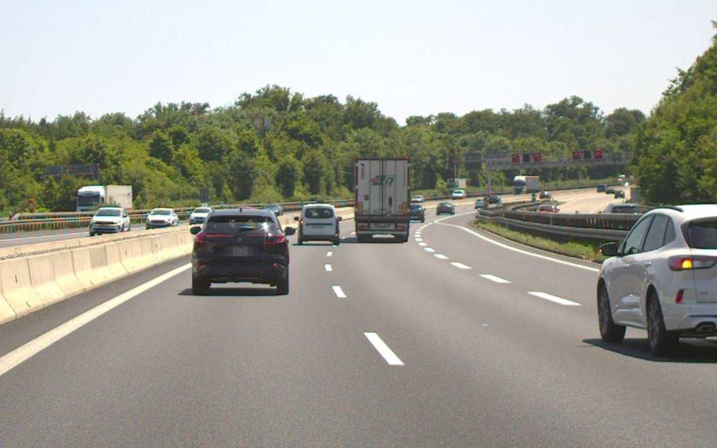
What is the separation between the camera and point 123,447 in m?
14.0

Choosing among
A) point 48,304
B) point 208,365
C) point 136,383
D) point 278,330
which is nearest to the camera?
point 136,383

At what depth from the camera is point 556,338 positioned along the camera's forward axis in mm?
26588

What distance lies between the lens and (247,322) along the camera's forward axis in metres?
29.1

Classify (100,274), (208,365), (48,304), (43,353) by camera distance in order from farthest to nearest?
(100,274) → (48,304) → (43,353) → (208,365)

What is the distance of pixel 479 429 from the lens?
50.5 ft

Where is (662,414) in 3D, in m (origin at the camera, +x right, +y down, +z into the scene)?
(2.30, 1.43, 16.68)

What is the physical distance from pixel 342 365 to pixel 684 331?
4.27m

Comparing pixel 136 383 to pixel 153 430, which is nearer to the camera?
pixel 153 430

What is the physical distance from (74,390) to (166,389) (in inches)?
30.2

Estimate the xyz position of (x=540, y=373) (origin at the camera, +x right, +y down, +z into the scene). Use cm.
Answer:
(170, 140, 2065)

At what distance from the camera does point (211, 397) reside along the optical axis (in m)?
17.7

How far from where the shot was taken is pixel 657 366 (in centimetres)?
2165

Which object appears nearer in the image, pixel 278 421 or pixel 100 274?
pixel 278 421

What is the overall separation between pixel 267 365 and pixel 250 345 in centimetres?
316

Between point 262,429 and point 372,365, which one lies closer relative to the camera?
point 262,429

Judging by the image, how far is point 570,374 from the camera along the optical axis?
20.6 meters

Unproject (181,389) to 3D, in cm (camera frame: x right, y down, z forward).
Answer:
(-149, 138, 1830)

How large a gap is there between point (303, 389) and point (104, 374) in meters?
2.22

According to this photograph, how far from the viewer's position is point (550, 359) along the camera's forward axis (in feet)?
74.3

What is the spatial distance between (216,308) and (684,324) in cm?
1111

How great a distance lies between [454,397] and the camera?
18.1 metres

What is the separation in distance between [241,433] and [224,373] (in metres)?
5.39
